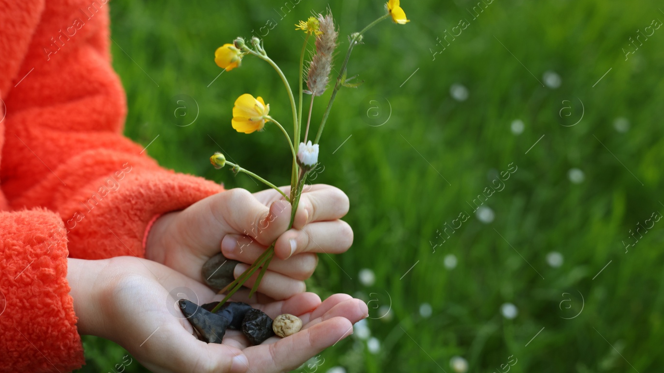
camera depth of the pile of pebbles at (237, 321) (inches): 15
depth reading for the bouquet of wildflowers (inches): 13
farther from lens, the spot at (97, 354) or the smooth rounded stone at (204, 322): spot at (97, 354)
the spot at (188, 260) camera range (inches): 16
